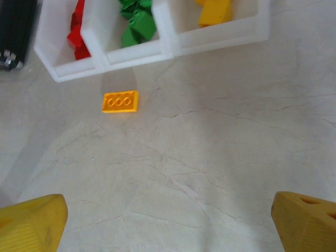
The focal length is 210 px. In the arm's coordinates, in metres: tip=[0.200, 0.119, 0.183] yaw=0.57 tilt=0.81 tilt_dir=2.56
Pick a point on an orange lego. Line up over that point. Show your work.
Orange lego: at (120, 102)
Spot straight below the gripper: (226, 189)
Offset right in the image ≈ -0.155 m
Offset up in the image ≈ 0.136 m
Image right, in the arm's axes = (cos(yaw), sin(yaw)) = (cos(0.57), sin(0.57)) = (0.842, 0.540)
Image up, in the arm's axes = (-sin(yaw), cos(yaw)) = (-0.540, 0.842)
Move = offset right × image right + offset up × image up = -0.155 × (0.842, 0.540) + 0.136 × (-0.540, 0.842) = (-0.204, 0.031) m
New position = tip + move = (0.200, 0.119) + (-0.204, 0.031) = (-0.004, 0.150) m
Length of the move = √((-0.204)² + 0.031²) = 0.206 m
Lined up before the move (within 0.02 m)? 0.206 ≥ 0.02, so no
